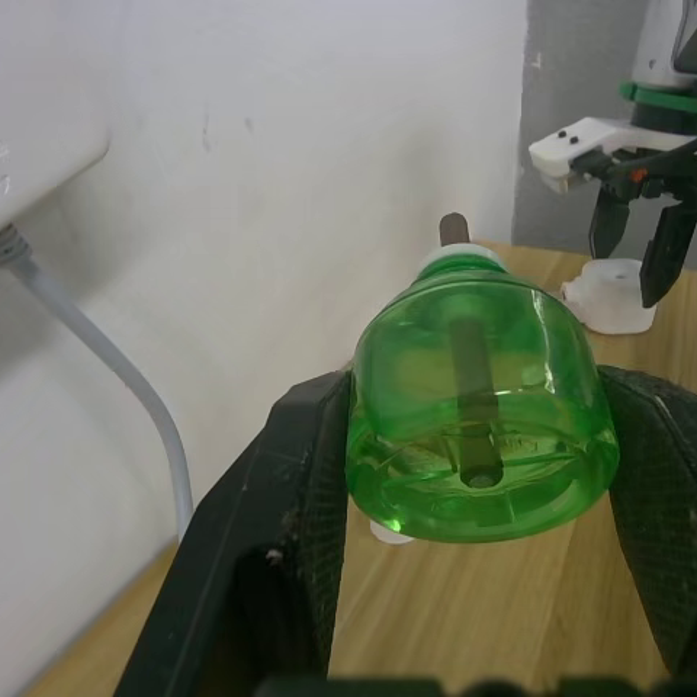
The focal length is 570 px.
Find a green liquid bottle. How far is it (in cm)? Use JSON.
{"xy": [481, 436], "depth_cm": 7.9}
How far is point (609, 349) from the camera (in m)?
0.42
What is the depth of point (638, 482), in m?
0.08
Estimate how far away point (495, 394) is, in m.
0.08
